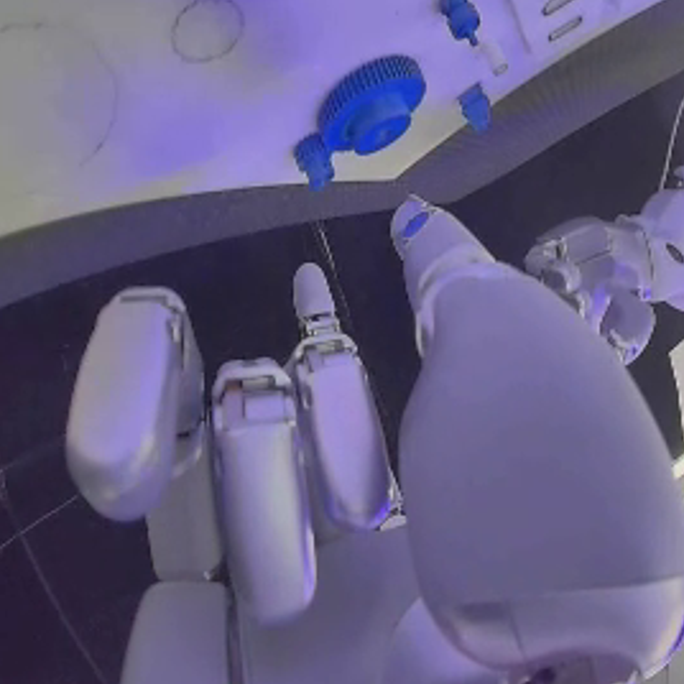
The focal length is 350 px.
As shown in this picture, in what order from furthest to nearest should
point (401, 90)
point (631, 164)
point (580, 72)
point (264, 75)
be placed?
point (631, 164), point (580, 72), point (401, 90), point (264, 75)

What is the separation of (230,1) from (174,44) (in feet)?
0.067

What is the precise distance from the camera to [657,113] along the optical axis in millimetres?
442

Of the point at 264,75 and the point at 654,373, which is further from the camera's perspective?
the point at 654,373

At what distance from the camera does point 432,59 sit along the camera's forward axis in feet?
0.518

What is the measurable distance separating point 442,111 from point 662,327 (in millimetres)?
1072

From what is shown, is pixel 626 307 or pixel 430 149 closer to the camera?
pixel 626 307

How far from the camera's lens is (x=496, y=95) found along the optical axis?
23.3 centimetres

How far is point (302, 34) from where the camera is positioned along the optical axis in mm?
109

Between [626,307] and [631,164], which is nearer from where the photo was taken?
[626,307]

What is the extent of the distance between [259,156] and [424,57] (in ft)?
0.328

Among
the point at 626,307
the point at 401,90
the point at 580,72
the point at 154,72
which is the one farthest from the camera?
the point at 580,72

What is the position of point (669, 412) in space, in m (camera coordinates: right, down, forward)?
(1.084, 0.211, 0.794)

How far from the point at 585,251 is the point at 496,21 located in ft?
0.495

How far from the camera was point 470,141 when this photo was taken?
1.074ft

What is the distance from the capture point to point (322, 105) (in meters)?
0.161

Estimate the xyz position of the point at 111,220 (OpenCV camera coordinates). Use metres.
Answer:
(-0.120, -0.046, 0.153)

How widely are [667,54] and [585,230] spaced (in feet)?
1.023

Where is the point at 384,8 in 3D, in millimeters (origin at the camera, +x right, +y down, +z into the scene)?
(12, -106, 111)

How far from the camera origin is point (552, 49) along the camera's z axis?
16.5 centimetres

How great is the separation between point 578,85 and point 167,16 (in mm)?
386

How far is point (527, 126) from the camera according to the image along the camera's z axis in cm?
35.3

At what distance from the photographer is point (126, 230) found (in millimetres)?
170
